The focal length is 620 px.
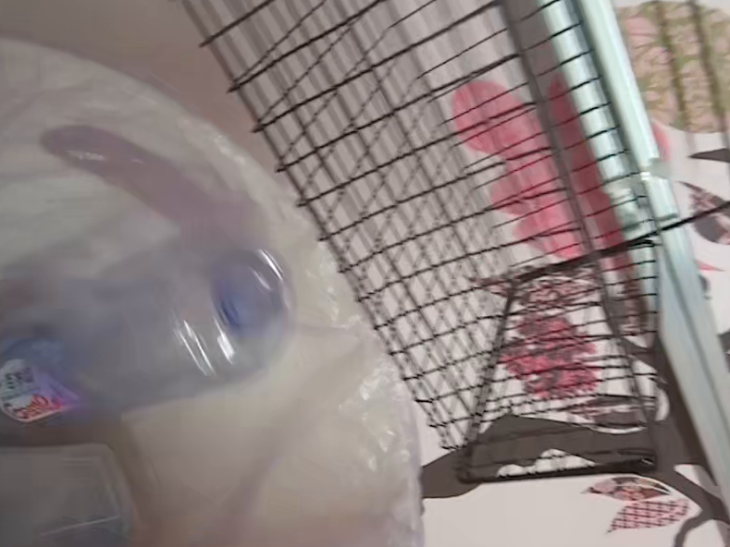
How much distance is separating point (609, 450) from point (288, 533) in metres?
0.32

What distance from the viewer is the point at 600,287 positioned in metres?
0.41

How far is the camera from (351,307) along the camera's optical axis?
279 millimetres

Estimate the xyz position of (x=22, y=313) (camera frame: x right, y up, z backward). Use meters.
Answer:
(-0.160, -0.019, -0.312)

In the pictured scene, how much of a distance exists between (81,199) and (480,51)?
0.710ft

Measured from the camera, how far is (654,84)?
328 mm

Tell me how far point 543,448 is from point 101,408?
35.7 centimetres

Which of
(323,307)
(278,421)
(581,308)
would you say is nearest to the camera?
(323,307)

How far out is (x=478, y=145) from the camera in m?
0.38

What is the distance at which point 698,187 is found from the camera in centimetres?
34.9

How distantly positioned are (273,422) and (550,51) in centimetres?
22.4

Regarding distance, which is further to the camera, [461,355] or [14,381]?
[461,355]

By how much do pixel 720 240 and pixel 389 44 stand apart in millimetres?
227

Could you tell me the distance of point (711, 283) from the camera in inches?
14.94

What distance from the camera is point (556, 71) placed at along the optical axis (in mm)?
328

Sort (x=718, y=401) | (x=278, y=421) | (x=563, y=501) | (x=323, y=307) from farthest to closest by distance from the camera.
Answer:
(x=563, y=501) > (x=718, y=401) > (x=278, y=421) > (x=323, y=307)

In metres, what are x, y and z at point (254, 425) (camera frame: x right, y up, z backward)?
(-0.054, -0.073, -0.319)

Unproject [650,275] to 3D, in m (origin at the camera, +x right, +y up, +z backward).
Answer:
(0.168, -0.001, -0.347)

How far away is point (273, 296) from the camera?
290mm

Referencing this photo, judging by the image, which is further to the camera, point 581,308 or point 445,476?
point 445,476

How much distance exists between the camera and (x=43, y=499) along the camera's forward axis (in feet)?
0.95

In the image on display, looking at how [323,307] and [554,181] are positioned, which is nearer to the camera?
[323,307]

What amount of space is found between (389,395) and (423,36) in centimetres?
19.3
